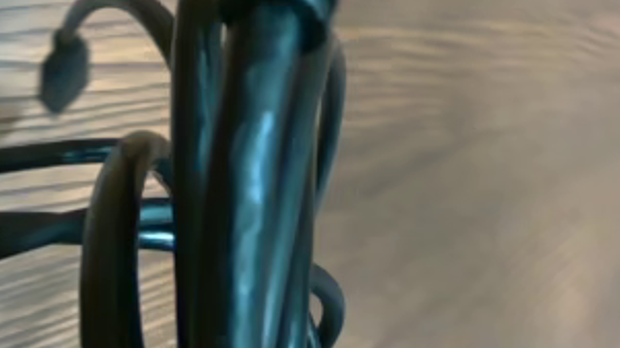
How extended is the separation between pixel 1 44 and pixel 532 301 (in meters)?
0.436

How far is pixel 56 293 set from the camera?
8.45 inches

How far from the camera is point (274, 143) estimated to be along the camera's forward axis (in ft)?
0.201

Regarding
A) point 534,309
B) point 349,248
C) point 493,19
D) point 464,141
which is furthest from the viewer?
point 534,309

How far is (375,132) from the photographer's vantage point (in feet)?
1.196

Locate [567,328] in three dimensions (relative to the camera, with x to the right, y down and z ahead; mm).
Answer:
(209, 127, 577)

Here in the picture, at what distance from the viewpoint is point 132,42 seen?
0.241 m

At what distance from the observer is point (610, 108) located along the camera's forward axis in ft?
2.210

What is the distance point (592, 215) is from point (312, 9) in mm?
619

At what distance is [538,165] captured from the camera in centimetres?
53.4

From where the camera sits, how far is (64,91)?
0.719 feet

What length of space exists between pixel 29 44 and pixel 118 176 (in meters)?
0.156

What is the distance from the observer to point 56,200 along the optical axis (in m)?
0.215

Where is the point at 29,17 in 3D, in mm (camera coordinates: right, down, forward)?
(-91, -51, 209)

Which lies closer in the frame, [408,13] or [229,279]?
[229,279]

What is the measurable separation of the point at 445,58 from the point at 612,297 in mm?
368

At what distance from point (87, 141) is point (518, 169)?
1.186ft

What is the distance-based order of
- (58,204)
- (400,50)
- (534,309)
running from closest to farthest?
(58,204), (400,50), (534,309)

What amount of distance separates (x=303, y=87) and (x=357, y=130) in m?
0.289

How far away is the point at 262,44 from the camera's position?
0.061 metres

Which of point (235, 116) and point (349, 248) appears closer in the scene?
point (235, 116)

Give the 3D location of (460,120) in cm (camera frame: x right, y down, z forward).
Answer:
(9.3, -3.4, 43.8)

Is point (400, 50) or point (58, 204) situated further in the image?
point (400, 50)
